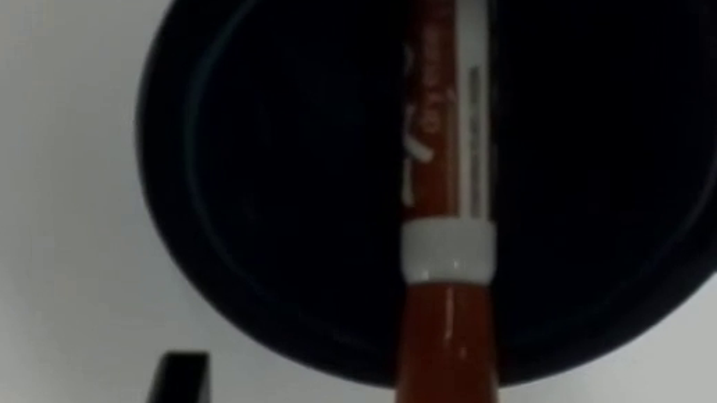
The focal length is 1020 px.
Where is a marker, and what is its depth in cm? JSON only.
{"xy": [446, 389], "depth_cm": 17.3}
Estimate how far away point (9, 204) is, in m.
0.284
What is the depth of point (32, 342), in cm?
31.6
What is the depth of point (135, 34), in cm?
24.9
